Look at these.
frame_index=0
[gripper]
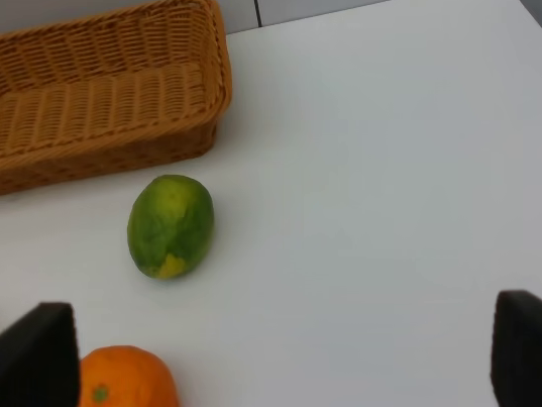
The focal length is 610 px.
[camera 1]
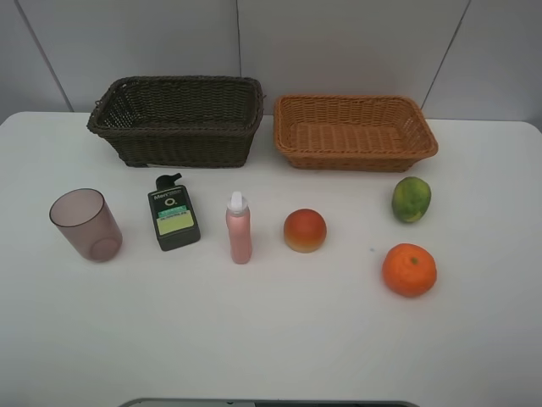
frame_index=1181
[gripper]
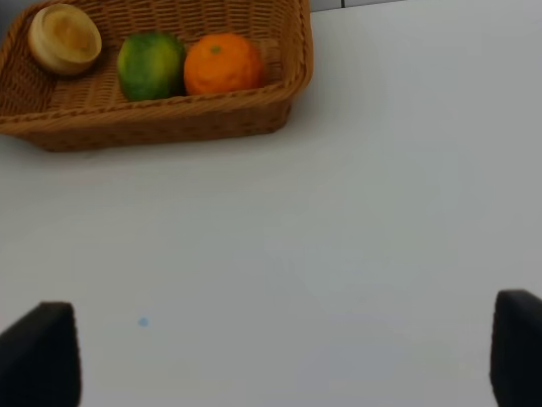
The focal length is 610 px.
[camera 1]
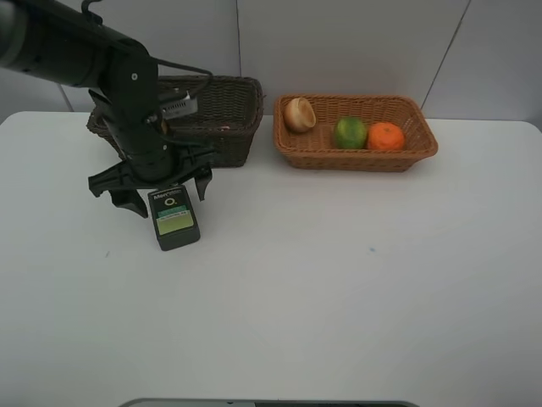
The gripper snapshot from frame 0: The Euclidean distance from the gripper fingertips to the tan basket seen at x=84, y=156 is 0.43 meters.
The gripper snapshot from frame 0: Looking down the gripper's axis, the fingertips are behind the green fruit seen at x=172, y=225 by 0.29 meters.
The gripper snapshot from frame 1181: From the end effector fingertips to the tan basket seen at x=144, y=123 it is 0.43 meters.
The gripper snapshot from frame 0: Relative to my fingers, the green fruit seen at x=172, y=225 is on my left.
